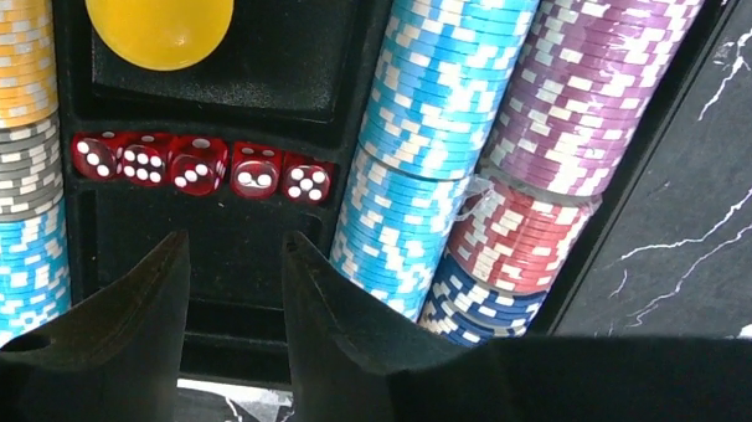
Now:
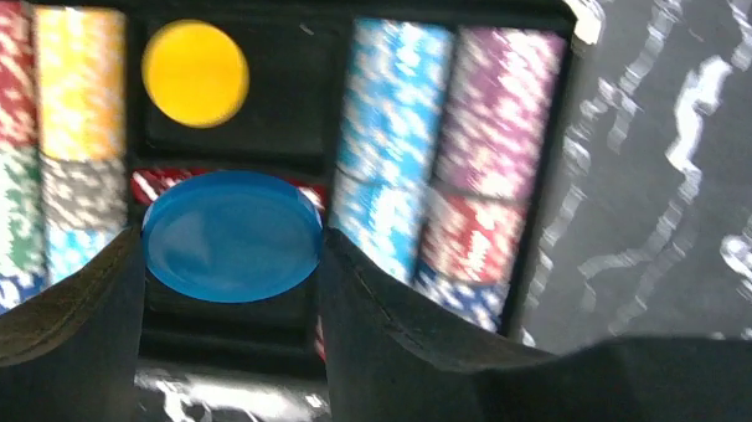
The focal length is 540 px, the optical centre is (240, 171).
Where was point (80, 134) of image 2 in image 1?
out of view
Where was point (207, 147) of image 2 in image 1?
[177, 98]
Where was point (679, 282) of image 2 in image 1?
[727, 270]
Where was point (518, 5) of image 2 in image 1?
out of view
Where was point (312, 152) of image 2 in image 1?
[321, 111]
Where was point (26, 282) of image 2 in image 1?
out of view
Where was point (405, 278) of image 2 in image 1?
[429, 281]
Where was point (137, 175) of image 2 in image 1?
[77, 141]
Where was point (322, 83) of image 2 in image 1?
[340, 19]
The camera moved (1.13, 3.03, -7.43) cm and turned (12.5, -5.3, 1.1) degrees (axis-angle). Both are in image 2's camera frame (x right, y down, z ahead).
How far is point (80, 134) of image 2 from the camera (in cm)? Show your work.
Match in image 1: out of view, so can't triangulate
Depth by eye: about 24.4 cm
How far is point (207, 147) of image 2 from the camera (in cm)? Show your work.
Match in image 1: (177, 98)
Lens distortion: small
With the camera's turn undone = (177, 98) rotated by (-12.5, 5.3, -1.1) degrees = (227, 217)
Shift in y = 217 - 147 = 70 px
Pixels from centre = 217 - 171 = 46 px
Depth = (focal length * move down - pixels from centre * move ahead) / shift = (540 * 3.03 - 46 * (-7.43)) / 70 = (1636.2 - (-341.78)) / 70 = 1977.98 / 70 = 28.3 cm
